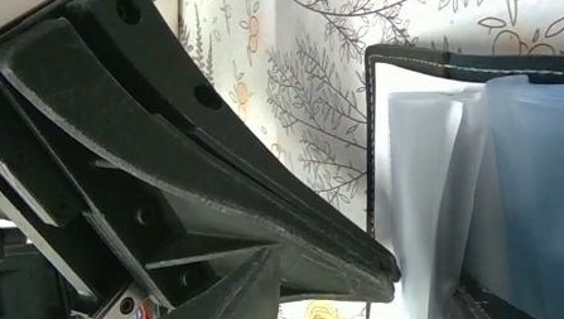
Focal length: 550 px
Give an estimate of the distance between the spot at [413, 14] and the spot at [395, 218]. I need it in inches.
Looks like 2.4in.
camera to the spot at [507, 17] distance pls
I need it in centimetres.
Around 12.8cm.
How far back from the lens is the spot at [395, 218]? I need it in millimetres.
Maybe 165mm.
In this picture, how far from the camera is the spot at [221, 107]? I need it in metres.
The depth is 0.173m.
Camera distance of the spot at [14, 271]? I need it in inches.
19.8in.
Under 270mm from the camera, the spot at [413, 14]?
Yes.
